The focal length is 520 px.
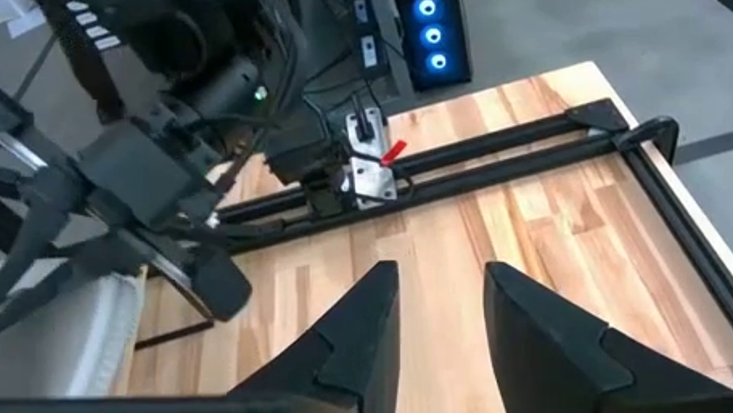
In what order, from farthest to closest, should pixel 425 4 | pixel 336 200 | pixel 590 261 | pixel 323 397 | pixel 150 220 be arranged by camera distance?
pixel 425 4, pixel 336 200, pixel 590 261, pixel 150 220, pixel 323 397

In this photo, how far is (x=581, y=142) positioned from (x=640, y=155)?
2.79 inches

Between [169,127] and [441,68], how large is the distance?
1834mm

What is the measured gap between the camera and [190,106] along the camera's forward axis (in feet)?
1.032

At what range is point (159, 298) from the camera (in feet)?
2.267

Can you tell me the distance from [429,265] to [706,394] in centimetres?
55.1

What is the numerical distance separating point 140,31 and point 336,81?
185.4 centimetres

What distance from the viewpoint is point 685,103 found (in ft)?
5.627

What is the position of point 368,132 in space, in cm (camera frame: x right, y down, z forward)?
(0.5, -10.5, 73.9)

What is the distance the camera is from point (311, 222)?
67.5 centimetres

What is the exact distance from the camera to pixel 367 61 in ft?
6.262

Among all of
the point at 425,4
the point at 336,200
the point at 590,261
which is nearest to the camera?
the point at 590,261

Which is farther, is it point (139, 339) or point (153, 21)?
point (139, 339)

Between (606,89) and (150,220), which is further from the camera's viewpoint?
(606,89)

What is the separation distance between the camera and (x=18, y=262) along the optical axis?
11.40 inches

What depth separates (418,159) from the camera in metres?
0.688

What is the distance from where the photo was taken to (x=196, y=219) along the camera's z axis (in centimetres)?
27.9

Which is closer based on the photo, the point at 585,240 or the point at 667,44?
the point at 585,240

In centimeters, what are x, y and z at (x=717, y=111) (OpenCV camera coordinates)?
(118.0, -31.8, 165.1)

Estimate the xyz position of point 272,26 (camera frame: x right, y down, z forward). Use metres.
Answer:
(-0.059, -0.114, 0.331)

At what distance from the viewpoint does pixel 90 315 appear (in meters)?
0.292

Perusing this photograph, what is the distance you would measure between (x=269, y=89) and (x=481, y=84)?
1.861 metres

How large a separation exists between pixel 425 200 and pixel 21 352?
0.455 metres
